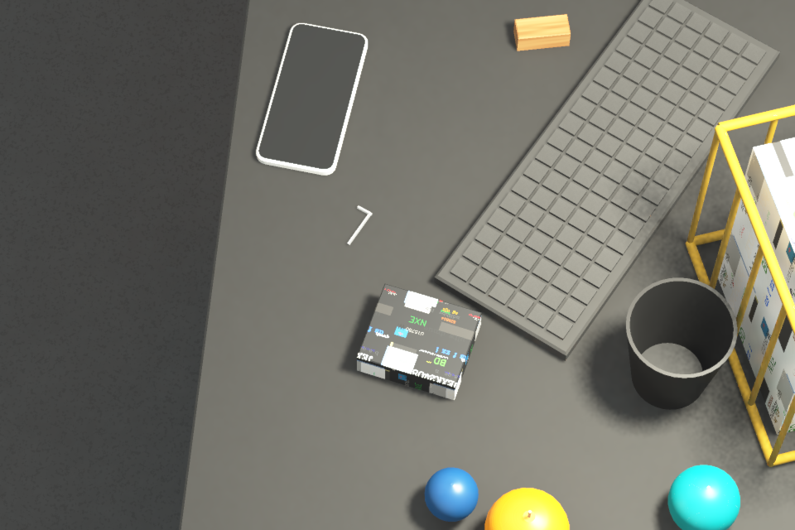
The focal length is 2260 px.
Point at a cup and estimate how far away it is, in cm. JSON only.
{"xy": [677, 340], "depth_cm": 186.8}
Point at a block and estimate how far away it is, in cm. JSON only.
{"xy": [542, 32], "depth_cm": 199.4}
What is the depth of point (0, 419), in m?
2.60
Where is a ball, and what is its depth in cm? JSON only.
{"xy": [451, 494], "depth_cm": 177.0}
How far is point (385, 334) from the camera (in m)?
1.85
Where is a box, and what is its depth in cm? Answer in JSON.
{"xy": [419, 341], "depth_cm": 184.6}
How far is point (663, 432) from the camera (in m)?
1.84
